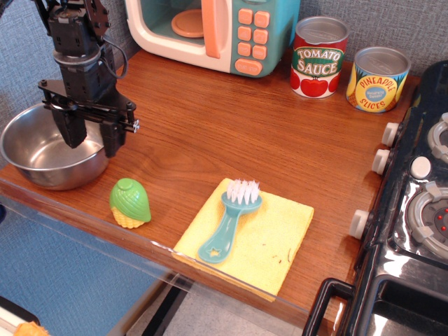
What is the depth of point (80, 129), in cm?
45.2
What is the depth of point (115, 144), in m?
0.42
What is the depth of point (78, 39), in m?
0.35
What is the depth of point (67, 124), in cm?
42.7
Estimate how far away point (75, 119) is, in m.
0.44
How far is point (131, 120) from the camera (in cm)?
40.6
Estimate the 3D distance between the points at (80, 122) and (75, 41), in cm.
11.2
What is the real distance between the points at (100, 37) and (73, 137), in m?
0.12
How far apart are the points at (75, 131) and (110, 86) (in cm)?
6.6
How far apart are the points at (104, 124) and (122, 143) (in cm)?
4.7
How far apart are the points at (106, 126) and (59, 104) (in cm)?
5.5
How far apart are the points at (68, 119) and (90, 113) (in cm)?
2.9
